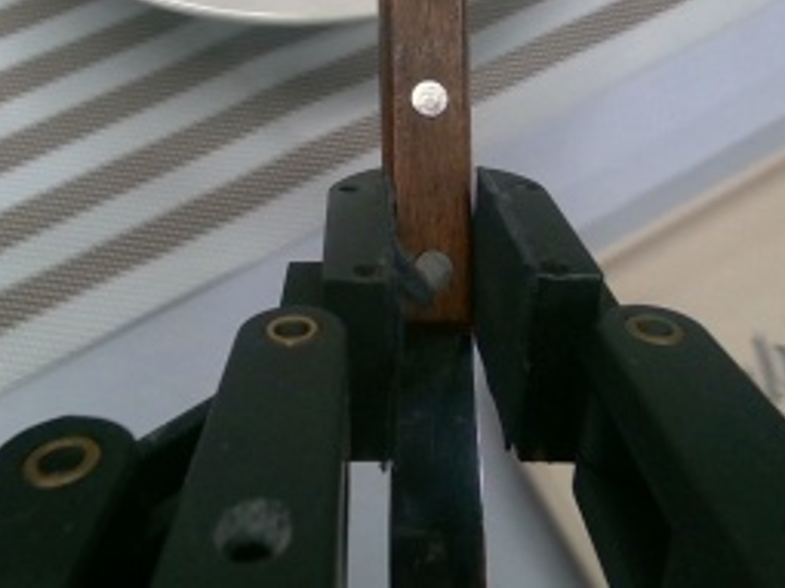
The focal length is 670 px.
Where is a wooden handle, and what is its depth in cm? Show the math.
Pixel: (423, 35)
Opposite edges: (383, 90), (466, 87)
Apparent size = √((466 − 383)² + (90 − 87)²) = 83 px
Actual size ≈ 1.2 cm
Depth = focal length × actual size ÷ apparent size = 670 × 1.2 ÷ 83 = 9.7 cm
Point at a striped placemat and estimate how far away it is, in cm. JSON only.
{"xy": [16, 149], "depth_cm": 19.9}
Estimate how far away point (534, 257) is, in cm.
7.7
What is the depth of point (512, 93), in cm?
21.2
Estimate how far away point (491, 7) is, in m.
0.222
